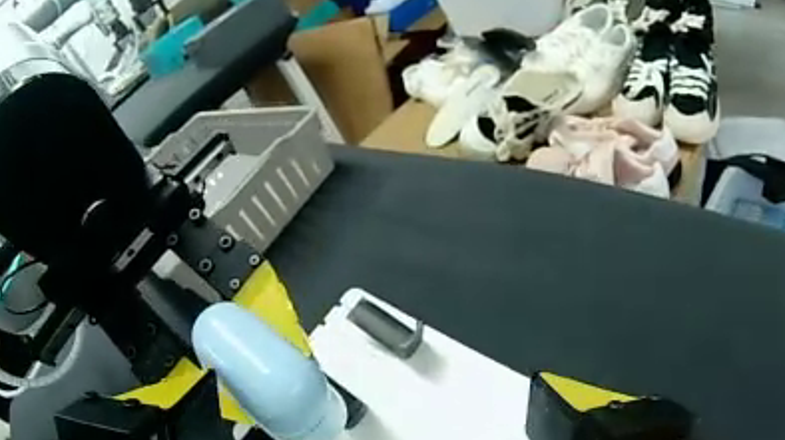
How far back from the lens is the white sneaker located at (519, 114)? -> 678 millimetres
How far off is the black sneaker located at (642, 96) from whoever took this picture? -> 618 millimetres
